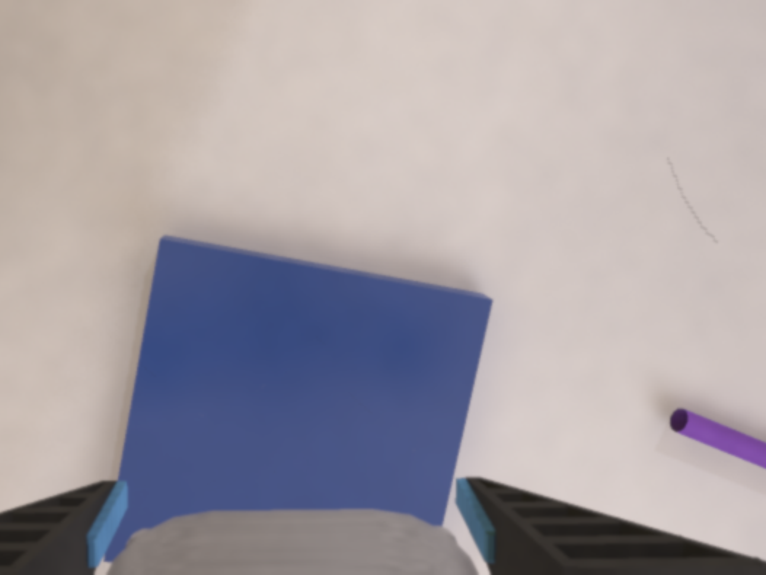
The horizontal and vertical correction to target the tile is 0.1 cm right and 1.1 cm up.
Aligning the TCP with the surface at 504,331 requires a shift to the right.
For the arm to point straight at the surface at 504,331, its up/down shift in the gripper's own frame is 2.3 cm up.
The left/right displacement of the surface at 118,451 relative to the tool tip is 4.4 cm left.
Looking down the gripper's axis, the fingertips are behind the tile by 3.0 cm.
